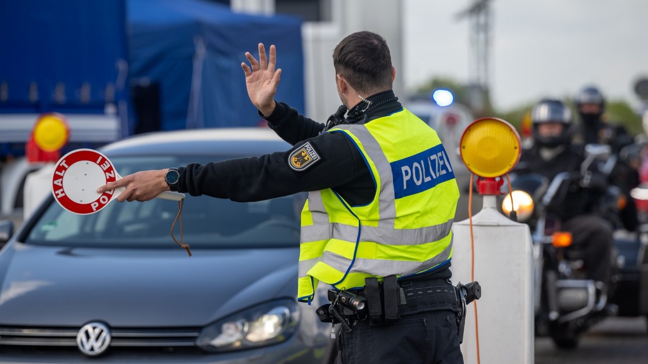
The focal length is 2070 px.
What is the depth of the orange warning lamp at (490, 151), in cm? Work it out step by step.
Opposite edges: (459, 148), (521, 148)
Actual size ≈ 26.8 cm
Apparent size = 521 - 459 = 62 px
Distance = focal length × actual size / apparent size = 2070 × 26.8 / 62 = 894.8 cm
